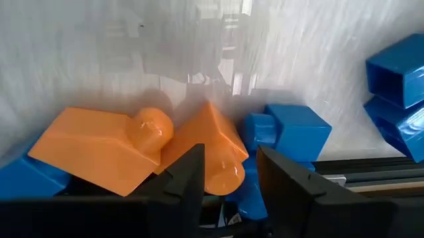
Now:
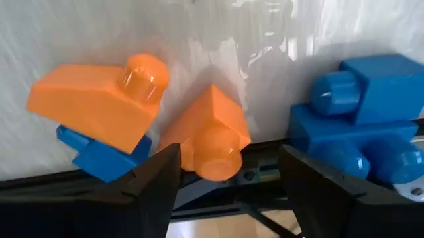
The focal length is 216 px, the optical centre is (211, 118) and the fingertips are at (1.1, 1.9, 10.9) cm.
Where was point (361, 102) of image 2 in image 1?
[276, 143]
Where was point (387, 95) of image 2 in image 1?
[296, 140]
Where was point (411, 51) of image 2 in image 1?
[316, 107]
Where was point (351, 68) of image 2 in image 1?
[272, 113]
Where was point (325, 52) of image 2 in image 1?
[254, 95]
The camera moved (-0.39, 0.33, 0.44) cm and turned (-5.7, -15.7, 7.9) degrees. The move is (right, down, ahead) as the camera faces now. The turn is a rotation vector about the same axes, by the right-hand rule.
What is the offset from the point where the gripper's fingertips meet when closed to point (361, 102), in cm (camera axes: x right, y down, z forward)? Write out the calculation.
Match in image 1: (276, 143)
Lens distortion: small, but the shift is too small to rely on once the turn is undone
Depth ~ 12.4 cm
Right of the camera = (x - centre x) * depth / focal length = (361 - 211) * 12.4 / 216 = 8.6 cm
Down from the camera = (y - centre y) * depth / focal length = (102 - 118) * 12.4 / 216 = -0.9 cm
From the fingertips = (right, down, depth) - fingertips = (8.6, -0.9, 12.4) - (1.1, 1.9, 10.9) = (7.5, -2.8, 1.5) cm
Is that point where the fingertips would close? no
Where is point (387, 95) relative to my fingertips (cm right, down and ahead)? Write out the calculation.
Match in image 1: (296, 140)
Lens distortion: small
With the camera's turn undone = (296, 140) rotated by (5.7, 15.7, -7.9) degrees = (375, 102)
Parallax in x = 375 - 387 = -12 px
Pixels from centre = 375 - 211 = 164 px
Depth = (focal length * move right - pixels from centre * move ahead) / parallax = (216 * (-0.39) - 164 * 0.44) / (-12) = (-84.24 - 72.16) / (-12) = -156.4 / (-12) = 13.0 cm
Right of the camera = (x - centre x) * depth / focal length = (387 - 211) * 13.0 / 216 = 10.6 cm
Down from the camera = (y - centre y) * depth / focal length = (95 - 118) * 13.0 / 216 = -1.4 cm
From the fingertips = (right, down, depth) - fingertips = (10.6, -1.4, 13.0) - (1.1, 1.9, 10.9) = (9.5, -3.3, 2.1) cm
Is that point where the fingertips would close? no
